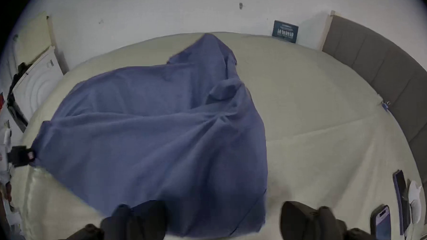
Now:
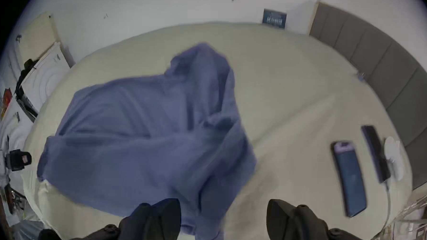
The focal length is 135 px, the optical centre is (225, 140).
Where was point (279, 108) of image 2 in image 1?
[325, 180]
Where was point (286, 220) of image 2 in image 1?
on the gripper
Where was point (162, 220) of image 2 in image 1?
on the gripper
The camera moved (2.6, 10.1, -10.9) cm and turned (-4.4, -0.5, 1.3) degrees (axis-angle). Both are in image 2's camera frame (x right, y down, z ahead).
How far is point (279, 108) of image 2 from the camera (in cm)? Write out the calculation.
In image 1: (325, 180)
Lens distortion: too large to triangulate
Depth by eye ≈ 25.2 cm
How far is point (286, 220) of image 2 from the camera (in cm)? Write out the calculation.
In image 1: it moves with the camera, so can't triangulate
Depth by eye ≈ 8.2 cm
